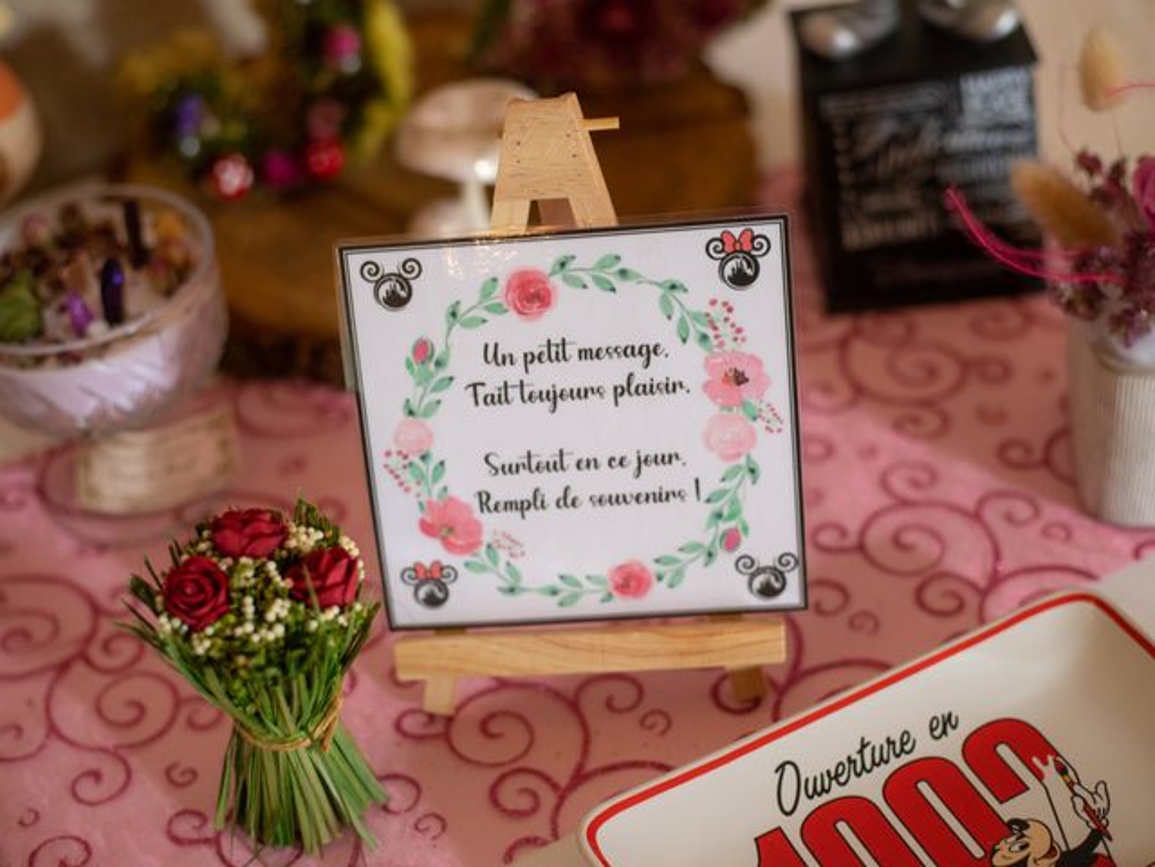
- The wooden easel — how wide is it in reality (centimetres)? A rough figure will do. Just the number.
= 11
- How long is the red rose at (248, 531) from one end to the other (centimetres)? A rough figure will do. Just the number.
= 2
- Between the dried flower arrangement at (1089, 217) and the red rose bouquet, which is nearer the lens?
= red rose bouquet
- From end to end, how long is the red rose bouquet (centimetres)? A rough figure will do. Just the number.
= 9
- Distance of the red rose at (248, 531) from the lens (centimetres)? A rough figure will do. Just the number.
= 59
